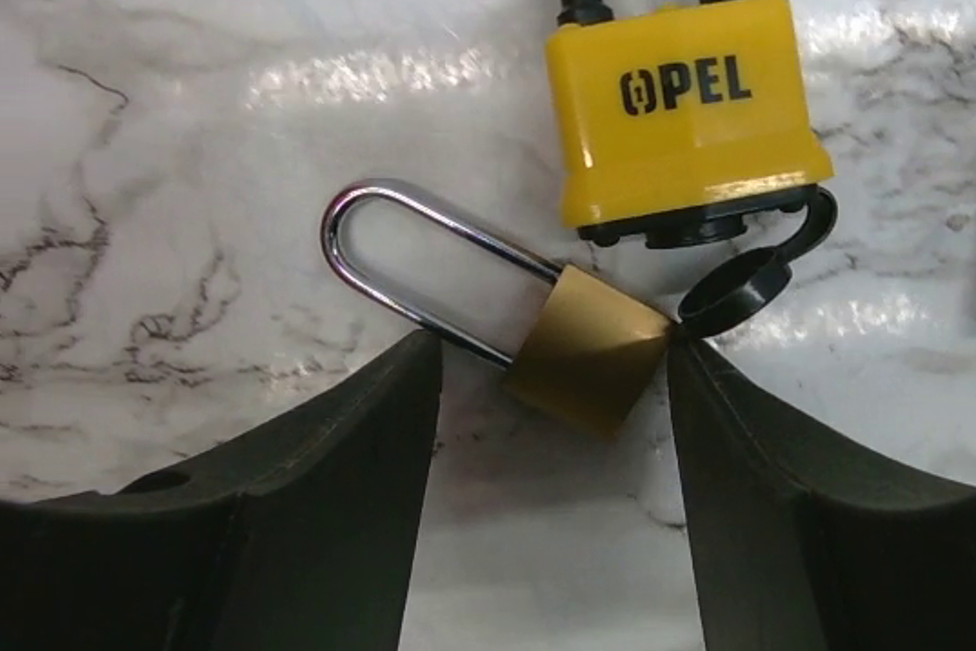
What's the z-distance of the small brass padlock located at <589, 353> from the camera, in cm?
Around 14.2 cm.
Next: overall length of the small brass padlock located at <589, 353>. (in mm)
I'd put the small brass padlock located at <589, 353> at 74 mm.
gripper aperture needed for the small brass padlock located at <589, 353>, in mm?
Around 25 mm, I'd say.
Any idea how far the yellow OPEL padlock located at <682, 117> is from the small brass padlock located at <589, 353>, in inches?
2.0 in or so.
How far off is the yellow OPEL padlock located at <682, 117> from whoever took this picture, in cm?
The depth is 12.2 cm.
